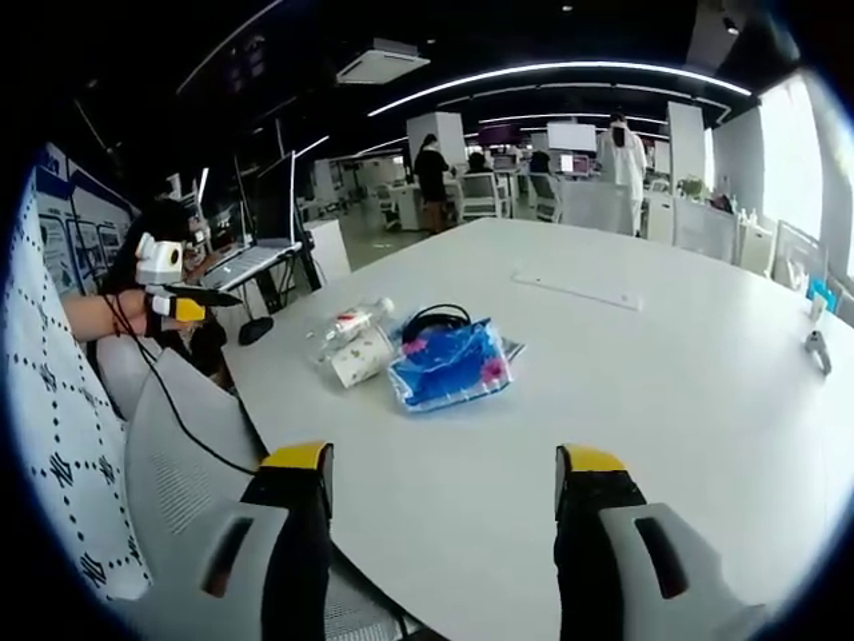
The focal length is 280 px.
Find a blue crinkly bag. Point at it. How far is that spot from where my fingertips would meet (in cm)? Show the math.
Where the fingertips would meet: at (463, 440), depth ≈ 12.8 cm
Blue crinkly bag: at (446, 367), depth ≈ 33.2 cm
Ahead = object depth − fingertip depth = 33.2 − 12.8 = 20.4 cm
Right of the fingertips ≈ -0.3 cm
Down from the fingertips ≈ -0.5 cm
Total distance = √(ahead² + right² + down²) = √(20.4² + (-0.3)² + (-0.5)²) = 20.4 cm
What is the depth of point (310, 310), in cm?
63.7
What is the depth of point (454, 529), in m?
0.20
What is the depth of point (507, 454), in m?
0.27
